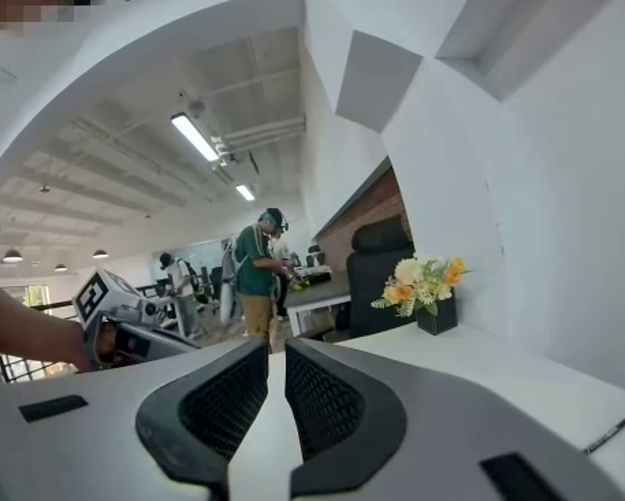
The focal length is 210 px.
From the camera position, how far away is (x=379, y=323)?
108.2cm

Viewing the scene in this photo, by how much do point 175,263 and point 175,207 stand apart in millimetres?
1978

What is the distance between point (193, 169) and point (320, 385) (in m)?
4.547

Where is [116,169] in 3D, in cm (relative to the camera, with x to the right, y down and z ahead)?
(-353.2, -147.6, 254.4)

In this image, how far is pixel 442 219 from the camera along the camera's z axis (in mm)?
585

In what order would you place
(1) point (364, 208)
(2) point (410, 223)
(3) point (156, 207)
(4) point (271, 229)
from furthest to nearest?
(3) point (156, 207), (4) point (271, 229), (1) point (364, 208), (2) point (410, 223)

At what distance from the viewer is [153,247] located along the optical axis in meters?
3.868

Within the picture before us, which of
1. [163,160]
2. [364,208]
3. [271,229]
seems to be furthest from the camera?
[163,160]

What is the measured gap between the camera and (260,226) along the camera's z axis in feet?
6.580

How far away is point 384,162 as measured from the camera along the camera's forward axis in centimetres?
98.8

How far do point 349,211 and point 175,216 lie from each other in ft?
13.331

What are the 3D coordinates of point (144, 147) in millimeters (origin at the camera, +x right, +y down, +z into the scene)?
(-2680, -1679, 2392)

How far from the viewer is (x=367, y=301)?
3.798 ft

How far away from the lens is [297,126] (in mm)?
2563

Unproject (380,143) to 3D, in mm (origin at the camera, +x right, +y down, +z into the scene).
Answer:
(347, -513, 924)

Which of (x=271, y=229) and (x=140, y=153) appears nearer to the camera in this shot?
(x=271, y=229)

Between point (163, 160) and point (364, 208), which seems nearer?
point (364, 208)

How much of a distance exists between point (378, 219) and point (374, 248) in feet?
1.677

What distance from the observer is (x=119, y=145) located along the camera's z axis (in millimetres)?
2027

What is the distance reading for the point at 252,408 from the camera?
0.088 metres

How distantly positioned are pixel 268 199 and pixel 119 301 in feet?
15.360

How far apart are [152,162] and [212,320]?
3.212m
